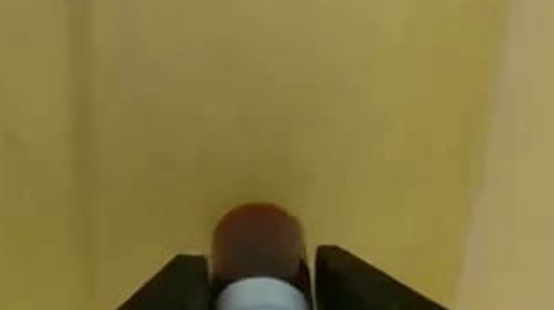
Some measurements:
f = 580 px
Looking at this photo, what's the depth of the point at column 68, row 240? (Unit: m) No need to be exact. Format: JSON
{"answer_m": 0.11}
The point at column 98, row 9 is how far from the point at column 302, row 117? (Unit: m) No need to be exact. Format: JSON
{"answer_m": 0.04}
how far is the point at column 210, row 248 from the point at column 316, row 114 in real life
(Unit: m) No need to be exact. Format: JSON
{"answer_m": 0.03}
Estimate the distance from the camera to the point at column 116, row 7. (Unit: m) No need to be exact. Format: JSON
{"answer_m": 0.10}
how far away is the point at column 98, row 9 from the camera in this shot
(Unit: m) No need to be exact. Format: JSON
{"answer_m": 0.10}
